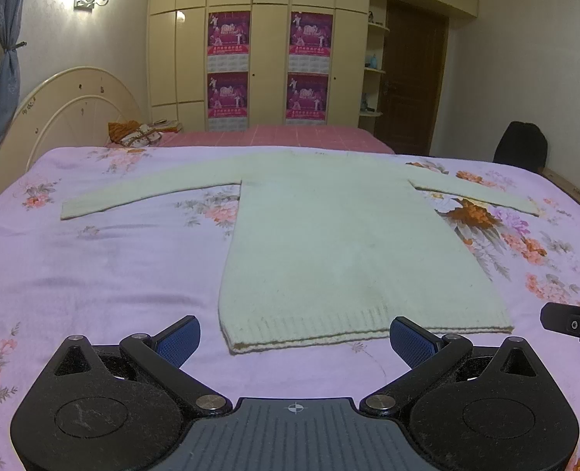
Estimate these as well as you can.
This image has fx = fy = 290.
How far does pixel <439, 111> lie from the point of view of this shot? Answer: Roughly 3134 mm from the viewpoint.
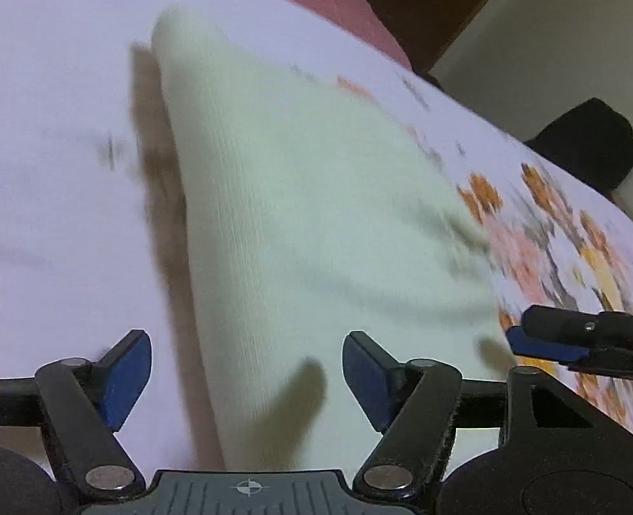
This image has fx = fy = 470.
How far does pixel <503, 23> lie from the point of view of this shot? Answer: Roughly 2974 mm from the viewpoint.
